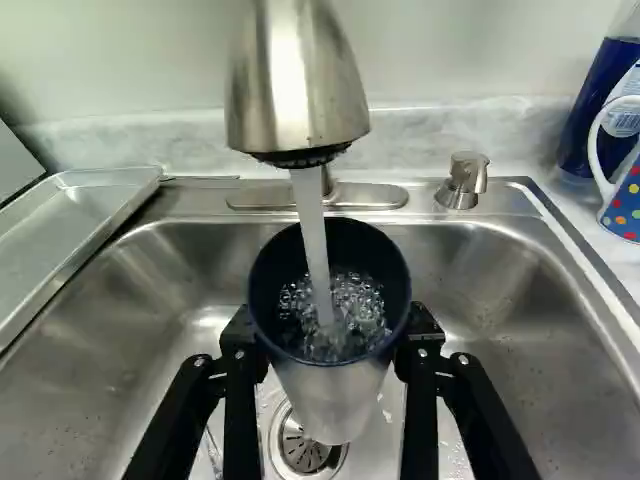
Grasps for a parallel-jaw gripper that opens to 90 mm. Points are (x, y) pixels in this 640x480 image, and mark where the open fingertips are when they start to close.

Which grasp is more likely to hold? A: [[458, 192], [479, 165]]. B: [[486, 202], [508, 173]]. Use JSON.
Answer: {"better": "A", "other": "misses"}

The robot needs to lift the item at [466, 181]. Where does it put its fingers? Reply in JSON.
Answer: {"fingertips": [[429, 173], [499, 182]]}

